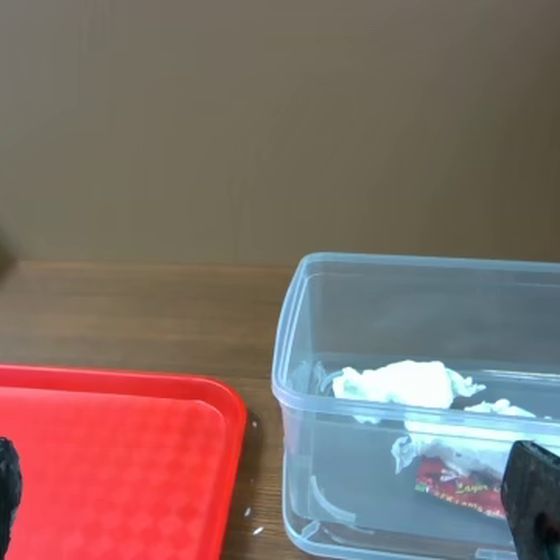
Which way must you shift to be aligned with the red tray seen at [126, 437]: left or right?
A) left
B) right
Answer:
A
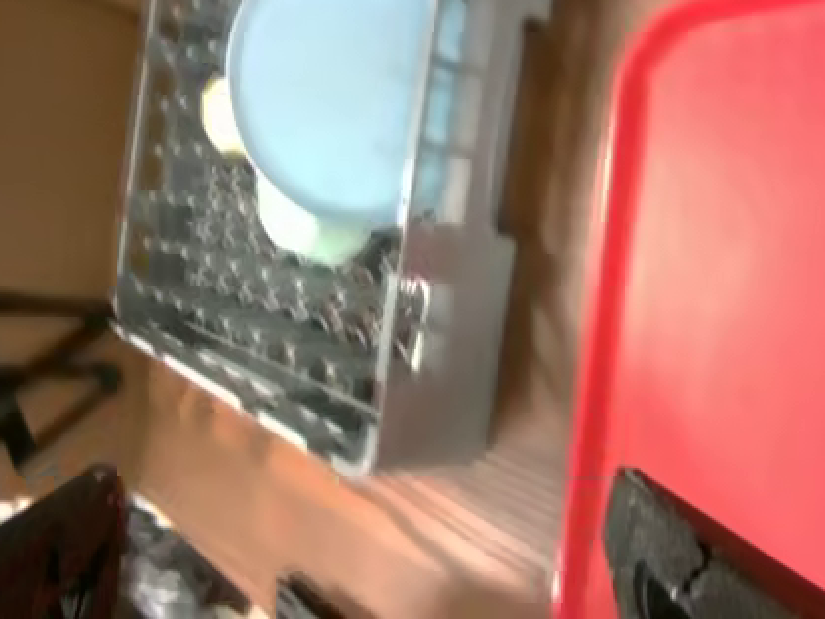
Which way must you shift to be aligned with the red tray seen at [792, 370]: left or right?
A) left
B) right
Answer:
B
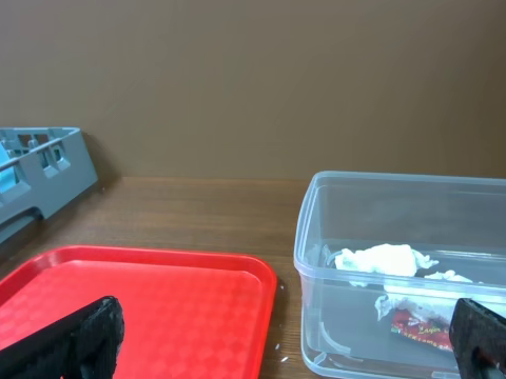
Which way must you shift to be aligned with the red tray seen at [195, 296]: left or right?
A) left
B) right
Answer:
A
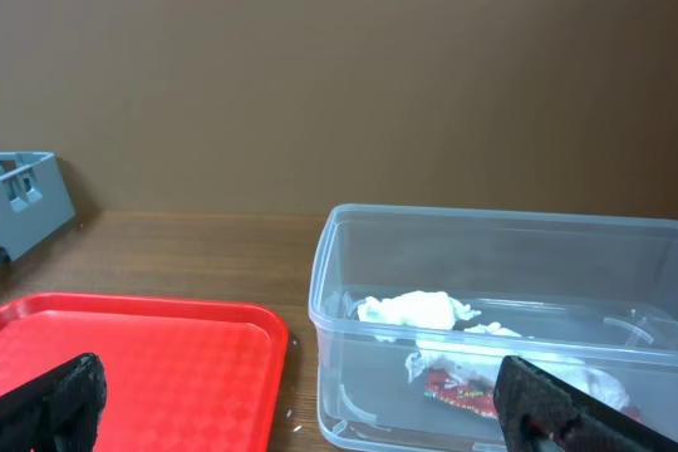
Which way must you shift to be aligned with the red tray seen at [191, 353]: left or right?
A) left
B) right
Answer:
A
